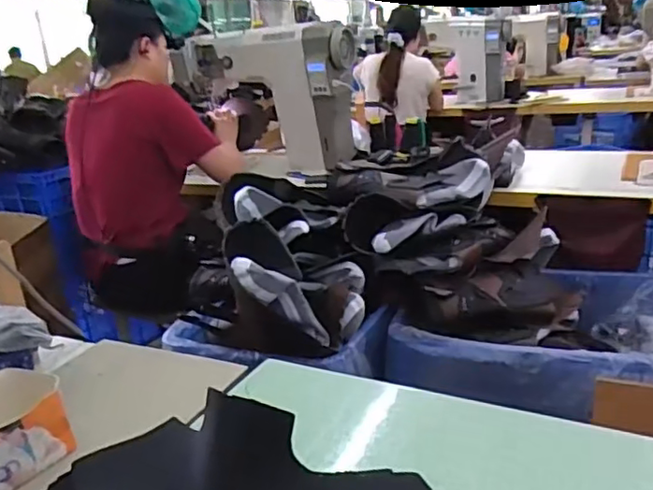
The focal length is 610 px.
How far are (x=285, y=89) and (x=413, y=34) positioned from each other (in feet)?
3.503

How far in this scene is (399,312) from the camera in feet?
4.220

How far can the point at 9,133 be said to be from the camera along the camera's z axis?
189.4cm

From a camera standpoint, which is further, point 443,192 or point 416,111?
point 416,111

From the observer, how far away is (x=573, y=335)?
119.9 cm

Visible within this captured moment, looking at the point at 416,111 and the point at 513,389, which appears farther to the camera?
the point at 416,111

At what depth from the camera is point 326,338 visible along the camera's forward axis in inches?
42.74

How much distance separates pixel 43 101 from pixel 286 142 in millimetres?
973

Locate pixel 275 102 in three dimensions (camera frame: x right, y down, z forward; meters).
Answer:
(-0.146, -0.409, 1.749)

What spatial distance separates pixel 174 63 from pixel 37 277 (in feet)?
2.362

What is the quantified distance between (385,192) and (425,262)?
169 millimetres

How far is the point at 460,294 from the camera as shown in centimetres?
119.1

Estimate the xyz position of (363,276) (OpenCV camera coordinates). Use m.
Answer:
(0.074, 0.063, 1.217)

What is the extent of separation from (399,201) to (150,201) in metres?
0.684

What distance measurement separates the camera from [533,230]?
1.233m

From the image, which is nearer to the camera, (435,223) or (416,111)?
(435,223)

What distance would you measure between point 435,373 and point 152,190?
2.749ft

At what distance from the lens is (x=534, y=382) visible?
1.056 m

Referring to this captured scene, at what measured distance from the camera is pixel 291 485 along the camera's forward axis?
1.618 ft

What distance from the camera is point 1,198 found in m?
2.046

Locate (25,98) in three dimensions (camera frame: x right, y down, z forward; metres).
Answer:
(-1.029, -0.501, 2.084)

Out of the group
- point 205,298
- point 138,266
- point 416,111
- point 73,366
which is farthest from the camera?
point 416,111

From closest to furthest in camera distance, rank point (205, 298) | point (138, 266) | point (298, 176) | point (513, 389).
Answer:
point (513, 389)
point (205, 298)
point (138, 266)
point (298, 176)
